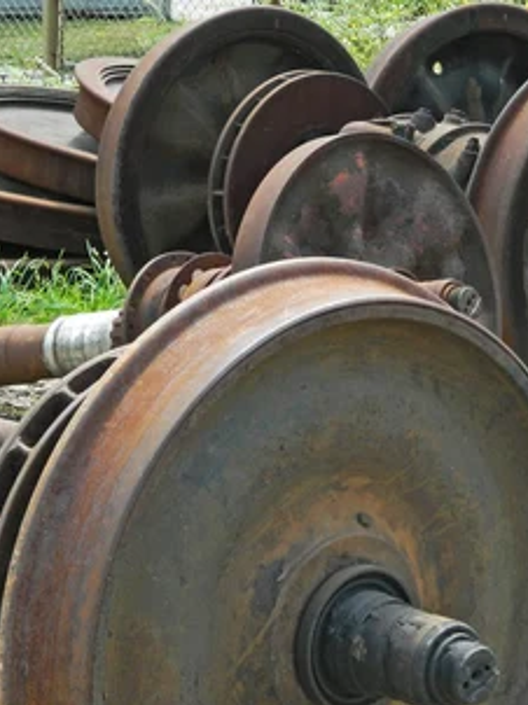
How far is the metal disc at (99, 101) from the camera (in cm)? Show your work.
Endpoints: (135, 58), (94, 139)
Physical size: about 39.5 cm
Size in the image = sqrt((135 - 94)^2 + (139 - 58)^2) = 91 px
Focal length: about 1970 px
Depth = focal length * physical size / size in the image = 1970 * 39.5 / 91 = 855.1 cm
